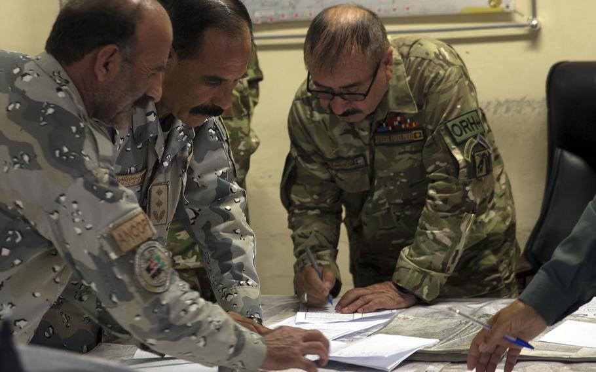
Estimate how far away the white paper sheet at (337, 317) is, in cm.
312.5
